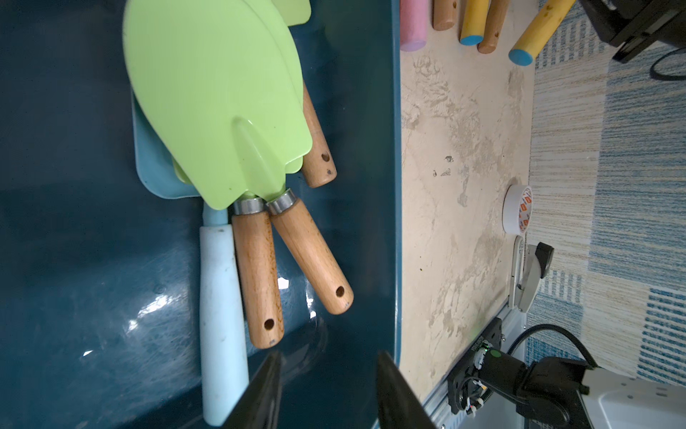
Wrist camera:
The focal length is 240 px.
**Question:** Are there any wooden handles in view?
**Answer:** Yes, several

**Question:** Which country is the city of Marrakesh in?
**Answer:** Marrakesh is in Morocco.

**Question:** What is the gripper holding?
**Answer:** Nothing

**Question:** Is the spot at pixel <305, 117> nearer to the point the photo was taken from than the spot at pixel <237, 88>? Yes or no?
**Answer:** no

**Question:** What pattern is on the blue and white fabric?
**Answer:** Blocks of streaky stripes

